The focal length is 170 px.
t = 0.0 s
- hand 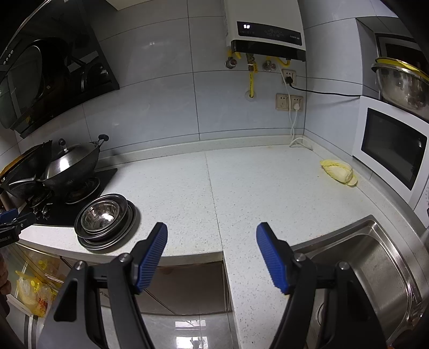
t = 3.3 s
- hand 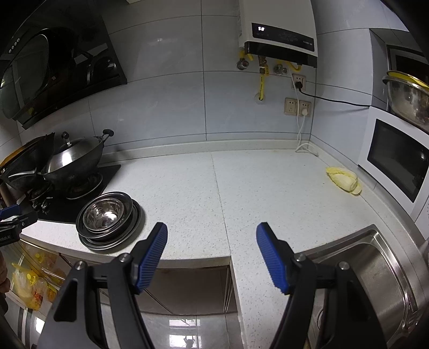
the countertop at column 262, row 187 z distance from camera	52.4 cm
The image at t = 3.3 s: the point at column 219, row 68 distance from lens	60.9 cm
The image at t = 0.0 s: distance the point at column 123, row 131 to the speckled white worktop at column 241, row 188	62.7 cm
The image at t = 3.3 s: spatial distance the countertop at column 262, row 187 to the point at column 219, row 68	54.5 cm
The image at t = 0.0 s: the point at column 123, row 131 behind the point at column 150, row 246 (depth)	62.3 cm
